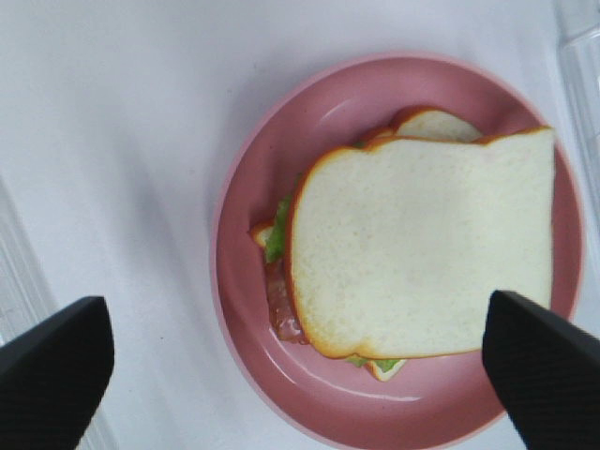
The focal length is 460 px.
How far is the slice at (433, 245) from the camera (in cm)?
22.2
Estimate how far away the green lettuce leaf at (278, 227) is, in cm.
23.0
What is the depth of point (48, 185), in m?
0.235
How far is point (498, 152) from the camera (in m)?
0.219
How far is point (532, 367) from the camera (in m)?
0.101
